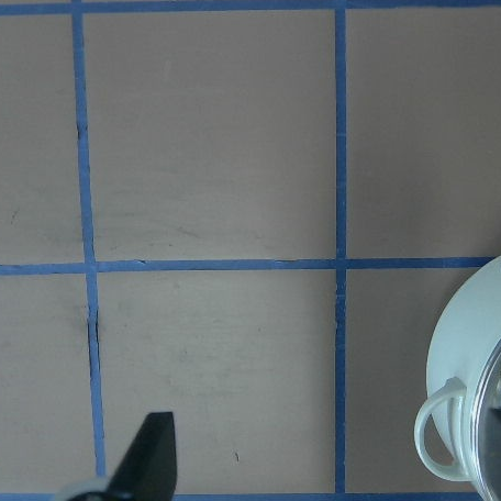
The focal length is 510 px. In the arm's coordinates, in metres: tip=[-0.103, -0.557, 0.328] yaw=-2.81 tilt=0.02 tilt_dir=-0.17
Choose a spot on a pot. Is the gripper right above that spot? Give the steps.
Pot: pixel (465, 337)
Spot straight below the gripper: (306, 266)
Error right in the picture ≈ 0.123 m
Error up in the picture ≈ -0.045 m
Picture right, in the arm's axes = (cos(yaw), sin(yaw)) = (cos(-2.81), sin(-2.81)) = (-0.946, -0.326)
Picture up, in the arm's axes = (-sin(yaw), cos(yaw)) = (0.326, -0.946)
Move = error right × picture right + error up × picture up = 0.123 × (-0.946, -0.326) + (-0.045) × (0.326, -0.946) = (-0.131, 0.002) m
Goal = tip + move = (-0.103, -0.557) + (-0.131, 0.002) = (-0.234, -0.555) m
Distance to move = √((-0.131)² + 0.002²) = 0.131 m
Lined up (within 0.02 m)? 0.131 ≥ 0.02, so no
